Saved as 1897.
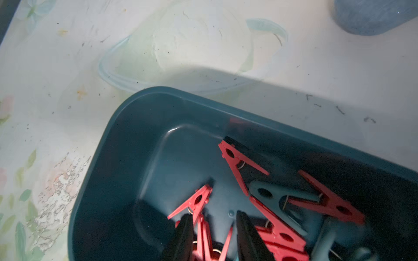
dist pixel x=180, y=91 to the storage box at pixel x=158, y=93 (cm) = 2.0
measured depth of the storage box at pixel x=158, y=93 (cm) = 12.3
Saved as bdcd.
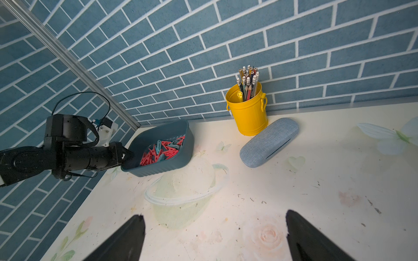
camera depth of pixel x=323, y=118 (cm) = 37.9
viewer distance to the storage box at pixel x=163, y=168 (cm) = 47.1
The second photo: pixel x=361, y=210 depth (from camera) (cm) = 24.6
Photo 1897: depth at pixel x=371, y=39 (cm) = 15.1
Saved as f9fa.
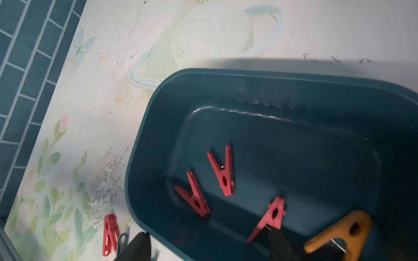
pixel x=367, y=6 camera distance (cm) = 19.8
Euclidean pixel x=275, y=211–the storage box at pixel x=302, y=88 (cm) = 11.5
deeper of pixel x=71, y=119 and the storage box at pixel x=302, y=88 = pixel x=71, y=119
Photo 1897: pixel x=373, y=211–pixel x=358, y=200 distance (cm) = 1.0
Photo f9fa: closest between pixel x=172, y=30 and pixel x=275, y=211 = pixel x=275, y=211
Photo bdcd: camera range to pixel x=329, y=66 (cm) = 35.1
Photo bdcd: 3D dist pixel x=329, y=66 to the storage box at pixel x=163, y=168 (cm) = 51.9
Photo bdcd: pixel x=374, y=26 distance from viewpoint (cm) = 28.0
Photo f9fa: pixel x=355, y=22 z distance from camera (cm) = 19.8
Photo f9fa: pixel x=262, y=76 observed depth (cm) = 15.5
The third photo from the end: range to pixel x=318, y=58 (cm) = 16.1
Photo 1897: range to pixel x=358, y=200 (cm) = 12.9
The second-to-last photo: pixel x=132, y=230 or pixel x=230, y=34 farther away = pixel x=230, y=34
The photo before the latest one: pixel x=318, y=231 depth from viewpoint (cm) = 7.5
